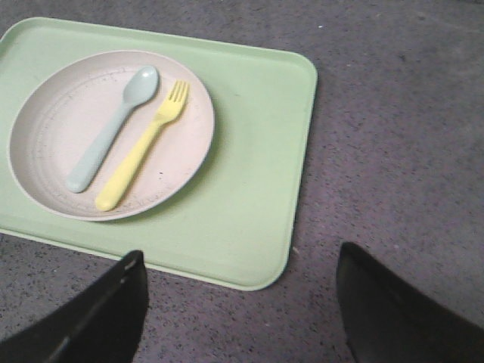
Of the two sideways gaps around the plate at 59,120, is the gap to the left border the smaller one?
yes
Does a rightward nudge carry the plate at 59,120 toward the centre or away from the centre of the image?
toward the centre
